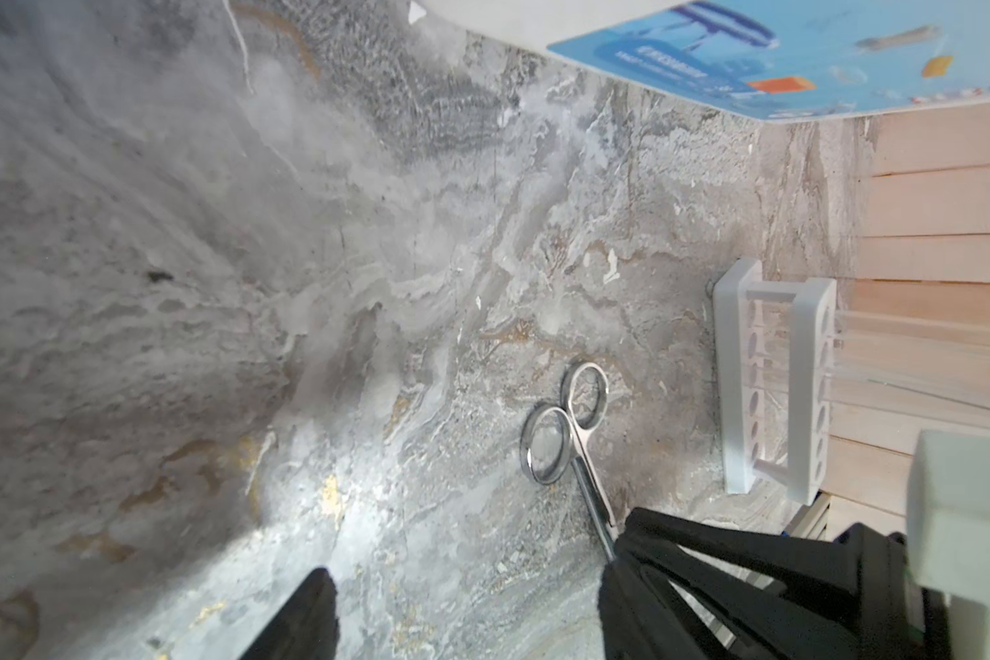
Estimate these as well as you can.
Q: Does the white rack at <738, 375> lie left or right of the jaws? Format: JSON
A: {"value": "right"}
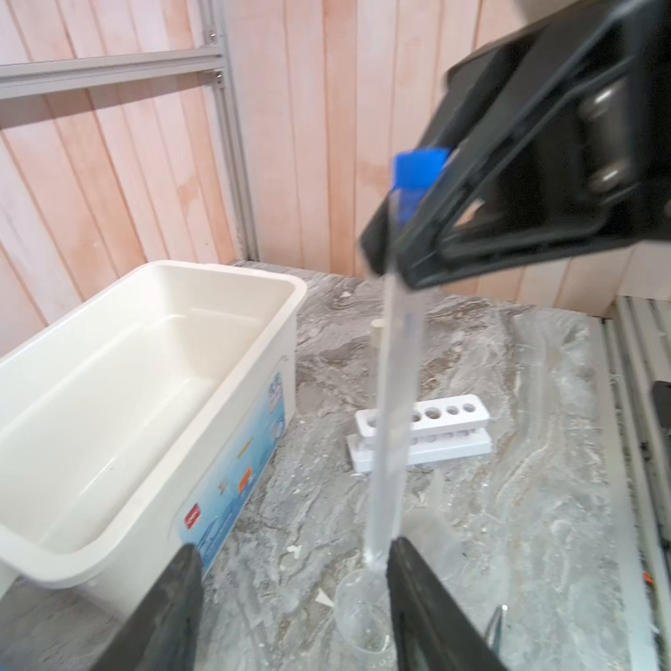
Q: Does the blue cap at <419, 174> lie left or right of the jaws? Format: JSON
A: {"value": "right"}
